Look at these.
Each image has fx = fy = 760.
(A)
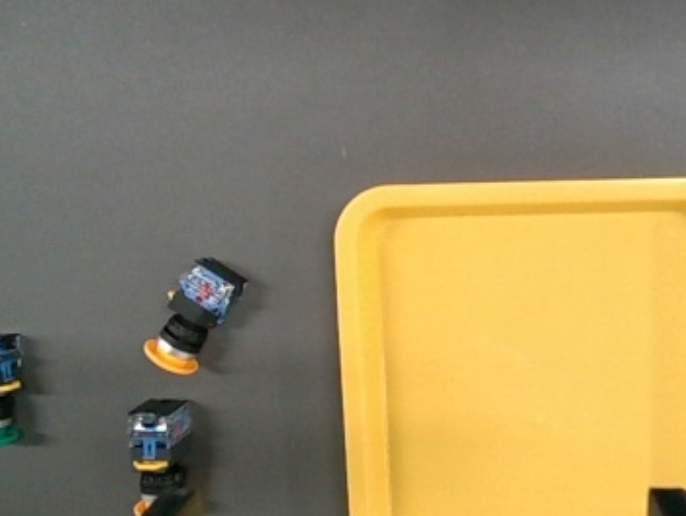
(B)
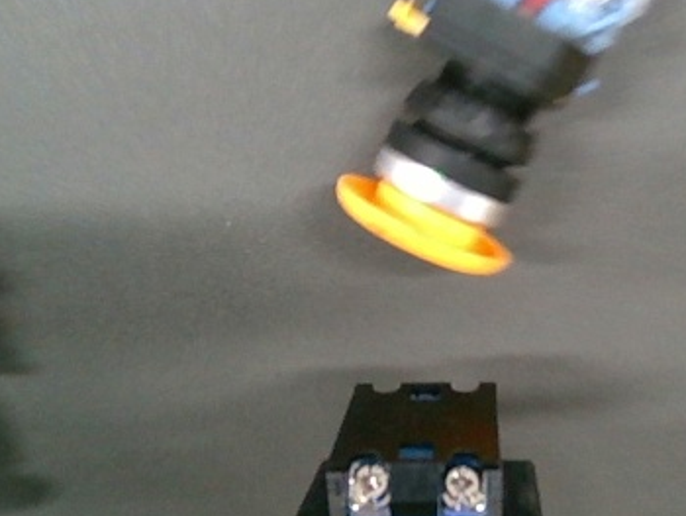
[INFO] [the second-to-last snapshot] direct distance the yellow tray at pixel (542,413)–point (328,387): 15.4 centimetres.
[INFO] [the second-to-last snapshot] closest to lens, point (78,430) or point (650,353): Point (650,353).
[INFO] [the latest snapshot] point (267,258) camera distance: 19.0 centimetres.
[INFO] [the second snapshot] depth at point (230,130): 18.2 centimetres.
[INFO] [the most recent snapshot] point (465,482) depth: 11.8 centimetres.
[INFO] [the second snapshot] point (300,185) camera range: 18.4 centimetres.
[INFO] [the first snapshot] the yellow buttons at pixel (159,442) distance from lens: 55.3 centimetres.
